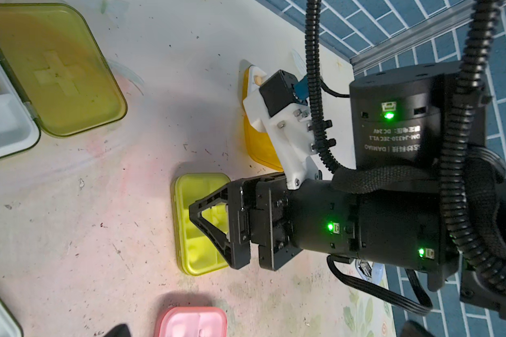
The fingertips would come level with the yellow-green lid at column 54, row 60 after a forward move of 17.9 centimetres.
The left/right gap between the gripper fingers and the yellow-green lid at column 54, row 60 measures 17.5 centimetres to the left.
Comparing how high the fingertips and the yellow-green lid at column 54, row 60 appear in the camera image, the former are lower.
